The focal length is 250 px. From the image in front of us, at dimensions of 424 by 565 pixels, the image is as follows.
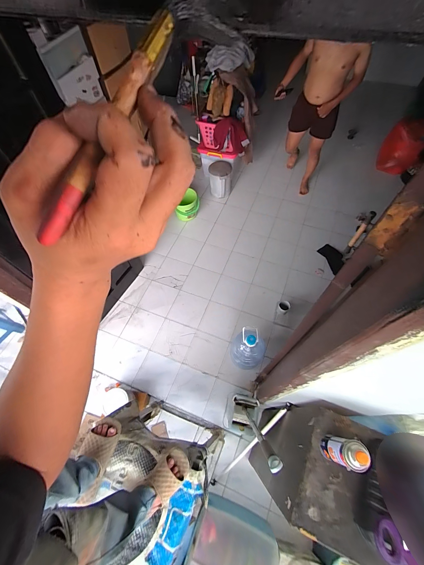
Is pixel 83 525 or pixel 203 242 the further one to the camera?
pixel 203 242

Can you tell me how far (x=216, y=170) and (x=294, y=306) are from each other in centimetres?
165.7

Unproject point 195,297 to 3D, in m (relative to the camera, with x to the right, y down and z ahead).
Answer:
(-0.151, 0.139, 2.288)

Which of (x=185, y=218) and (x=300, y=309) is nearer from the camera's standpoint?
(x=300, y=309)

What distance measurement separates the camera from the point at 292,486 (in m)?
0.857

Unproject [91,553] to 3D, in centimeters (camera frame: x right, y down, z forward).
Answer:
(-27.7, 62.2, 56.8)

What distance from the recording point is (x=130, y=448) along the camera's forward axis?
37.65 inches

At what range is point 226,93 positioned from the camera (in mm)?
2317

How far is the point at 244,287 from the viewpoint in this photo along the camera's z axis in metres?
2.310

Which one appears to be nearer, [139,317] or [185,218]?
[139,317]

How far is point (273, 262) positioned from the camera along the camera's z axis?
8.148 ft

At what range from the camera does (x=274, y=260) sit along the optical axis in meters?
2.486

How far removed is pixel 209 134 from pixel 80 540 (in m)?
2.903

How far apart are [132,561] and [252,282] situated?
185.7cm

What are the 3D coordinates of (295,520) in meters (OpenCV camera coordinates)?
(0.240, 0.690, 0.718)

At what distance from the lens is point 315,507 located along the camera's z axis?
734mm

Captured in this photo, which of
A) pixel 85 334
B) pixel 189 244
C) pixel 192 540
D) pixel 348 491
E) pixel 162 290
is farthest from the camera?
pixel 189 244

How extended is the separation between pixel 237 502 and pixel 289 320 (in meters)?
1.275

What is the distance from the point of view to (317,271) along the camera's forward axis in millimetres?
2399

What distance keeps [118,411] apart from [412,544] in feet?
3.344

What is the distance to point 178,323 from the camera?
217.2cm

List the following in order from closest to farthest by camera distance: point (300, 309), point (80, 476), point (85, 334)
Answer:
point (85, 334)
point (80, 476)
point (300, 309)

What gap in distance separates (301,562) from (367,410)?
150.2cm
